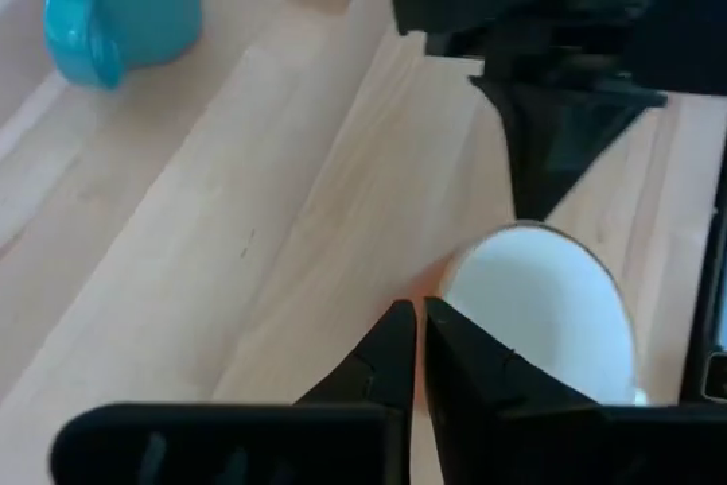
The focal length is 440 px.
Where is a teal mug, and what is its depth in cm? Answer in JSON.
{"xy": [111, 35], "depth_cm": 25.7}
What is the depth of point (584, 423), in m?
0.04
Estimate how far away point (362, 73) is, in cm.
36.3
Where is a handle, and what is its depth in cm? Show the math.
Location: (84, 47)
Endpoints: (53, 56), (106, 32)
Size in pixels = √((106 − 53)² + (56 − 32)²) = 58 px
Actual size ≈ 3.1 cm
Distance from the camera = focal length × actual size ÷ size in pixels = 440 × 3.1 ÷ 58 = 23.5 cm
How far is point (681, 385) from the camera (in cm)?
40.0
